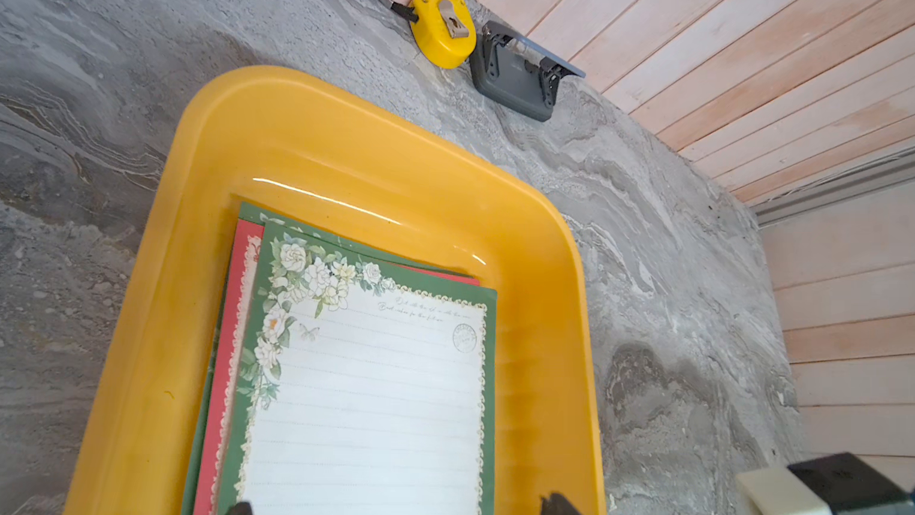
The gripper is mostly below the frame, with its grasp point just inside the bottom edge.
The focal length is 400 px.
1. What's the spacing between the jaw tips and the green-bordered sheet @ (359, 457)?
I estimate 5.3 in.
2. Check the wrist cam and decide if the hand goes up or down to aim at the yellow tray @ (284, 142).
The answer is up.
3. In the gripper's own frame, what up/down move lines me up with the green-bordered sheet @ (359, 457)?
The gripper should go 3.6 in down.
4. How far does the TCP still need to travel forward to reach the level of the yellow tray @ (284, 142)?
Roughly 6.5 in ahead of the tips.
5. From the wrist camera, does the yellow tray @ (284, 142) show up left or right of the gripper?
For the yellow tray @ (284, 142), it's left.
